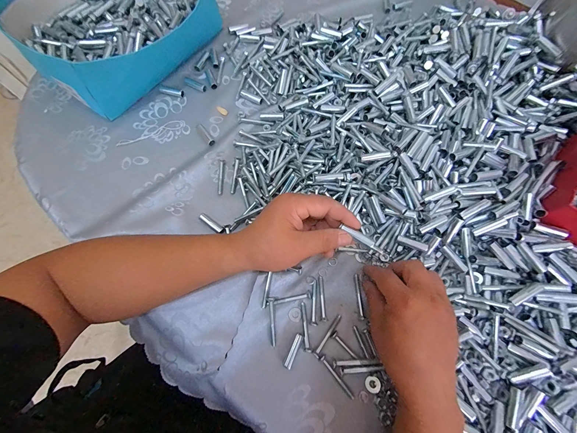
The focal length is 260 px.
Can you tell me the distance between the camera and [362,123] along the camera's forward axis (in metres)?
0.40

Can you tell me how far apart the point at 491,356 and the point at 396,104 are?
366 mm

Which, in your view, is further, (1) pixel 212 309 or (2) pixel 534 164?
(2) pixel 534 164

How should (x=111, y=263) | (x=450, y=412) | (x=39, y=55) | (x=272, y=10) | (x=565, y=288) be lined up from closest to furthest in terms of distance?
(x=450, y=412)
(x=111, y=263)
(x=565, y=288)
(x=39, y=55)
(x=272, y=10)

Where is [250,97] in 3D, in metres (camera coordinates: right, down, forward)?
(-0.064, -0.202, 0.436)

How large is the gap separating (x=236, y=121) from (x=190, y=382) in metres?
0.37

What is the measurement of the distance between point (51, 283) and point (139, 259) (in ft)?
0.26

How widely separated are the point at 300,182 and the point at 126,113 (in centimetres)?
31.6

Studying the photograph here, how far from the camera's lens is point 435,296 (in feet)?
0.86

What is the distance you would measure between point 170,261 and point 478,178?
1.300ft

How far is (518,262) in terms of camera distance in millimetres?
329

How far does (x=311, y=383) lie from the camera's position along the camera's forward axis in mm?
299

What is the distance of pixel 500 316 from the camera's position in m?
0.31

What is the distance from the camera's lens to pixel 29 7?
0.41 metres

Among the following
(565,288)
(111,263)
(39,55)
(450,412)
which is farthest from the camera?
(39,55)

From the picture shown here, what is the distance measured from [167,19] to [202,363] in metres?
0.53

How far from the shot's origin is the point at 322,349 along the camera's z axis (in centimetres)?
31.0

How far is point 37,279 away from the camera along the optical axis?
9.75 inches

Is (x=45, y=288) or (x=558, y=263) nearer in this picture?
(x=45, y=288)

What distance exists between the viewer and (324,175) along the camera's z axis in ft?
1.18

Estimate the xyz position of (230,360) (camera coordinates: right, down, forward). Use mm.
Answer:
(-69, 171, 305)

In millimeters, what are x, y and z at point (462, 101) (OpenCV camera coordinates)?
(274, -182, 404)

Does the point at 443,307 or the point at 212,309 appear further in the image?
the point at 212,309
